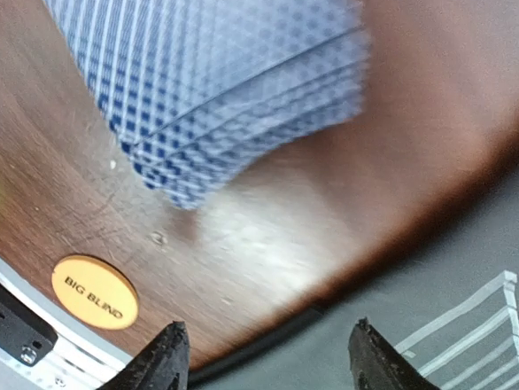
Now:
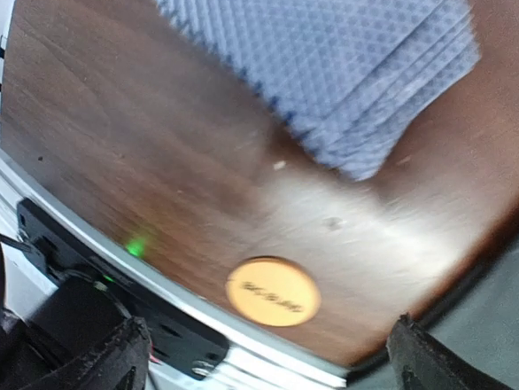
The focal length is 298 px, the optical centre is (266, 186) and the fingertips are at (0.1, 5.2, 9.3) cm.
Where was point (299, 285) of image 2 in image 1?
[119, 292]
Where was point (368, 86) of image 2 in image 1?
[209, 111]
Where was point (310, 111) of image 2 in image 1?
[135, 123]
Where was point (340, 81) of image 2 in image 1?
[176, 98]
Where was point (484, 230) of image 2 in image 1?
[323, 277]
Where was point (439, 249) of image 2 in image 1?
[271, 286]
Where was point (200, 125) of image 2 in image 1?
[43, 99]
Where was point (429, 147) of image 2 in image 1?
[279, 185]
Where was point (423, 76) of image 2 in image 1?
[285, 113]
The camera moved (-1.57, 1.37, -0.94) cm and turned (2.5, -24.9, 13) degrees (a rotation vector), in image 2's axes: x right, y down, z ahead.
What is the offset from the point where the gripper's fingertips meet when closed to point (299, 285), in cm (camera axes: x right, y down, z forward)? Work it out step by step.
Match in image 1: (119, 292)
Lens distortion: too large to triangulate
Depth by eye: about 15.2 cm
Right of the camera: about 1.8 cm
Down from the camera: about 5.3 cm
From the fingertips = (right, down, depth) - fingertips = (1.8, 5.3, 15.2) - (0.1, 5.2, 9.3) = (1.7, 0.1, 5.9) cm
Is that point where the fingertips would close? no
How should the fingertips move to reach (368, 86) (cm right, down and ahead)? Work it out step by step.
Match in image 1: (209, 111)
Lens distortion: too large to triangulate
Depth by eye: about 8.0 cm
Right of the camera: about 3.0 cm
Down from the camera: about -2.9 cm
From the fingertips = (right, down, depth) - fingertips = (3.0, -2.9, 8.0) - (0.1, 5.2, 9.3) = (2.9, -8.1, -1.3) cm
Is that point where the fingertips would close? no
